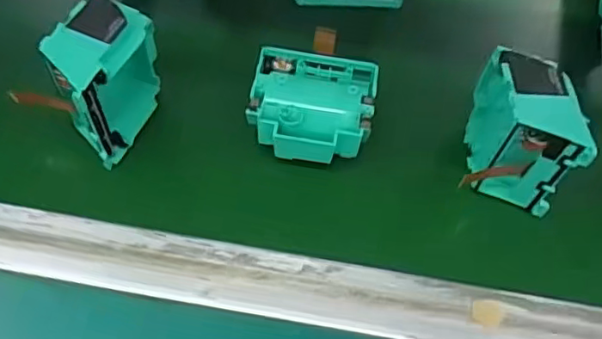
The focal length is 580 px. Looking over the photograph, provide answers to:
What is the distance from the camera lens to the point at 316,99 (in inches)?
13.69

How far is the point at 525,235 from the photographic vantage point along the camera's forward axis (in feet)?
1.459

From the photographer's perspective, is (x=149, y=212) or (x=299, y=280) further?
(x=149, y=212)

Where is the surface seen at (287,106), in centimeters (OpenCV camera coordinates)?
(-0.8, -3.7, 34.4)

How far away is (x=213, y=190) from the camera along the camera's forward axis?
1.338ft

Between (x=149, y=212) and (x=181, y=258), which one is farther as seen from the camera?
(x=149, y=212)

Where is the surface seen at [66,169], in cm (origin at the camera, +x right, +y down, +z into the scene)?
(-16.4, 0.0, 40.6)

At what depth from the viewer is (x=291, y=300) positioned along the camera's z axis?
31.4cm

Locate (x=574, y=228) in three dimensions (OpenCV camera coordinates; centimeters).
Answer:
(20.7, 4.5, 43.9)

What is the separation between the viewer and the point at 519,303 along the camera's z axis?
317 millimetres

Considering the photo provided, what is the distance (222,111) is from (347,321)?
172 mm

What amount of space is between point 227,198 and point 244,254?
8.8 centimetres

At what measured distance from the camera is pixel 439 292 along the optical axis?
0.320 m

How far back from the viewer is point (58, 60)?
30.6 centimetres

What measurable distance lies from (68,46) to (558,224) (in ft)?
1.189

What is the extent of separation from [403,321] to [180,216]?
179 mm

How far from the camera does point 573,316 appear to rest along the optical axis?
1.033ft

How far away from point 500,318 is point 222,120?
0.219 meters

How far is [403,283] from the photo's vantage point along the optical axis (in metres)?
0.320

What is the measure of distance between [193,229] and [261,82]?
125 millimetres
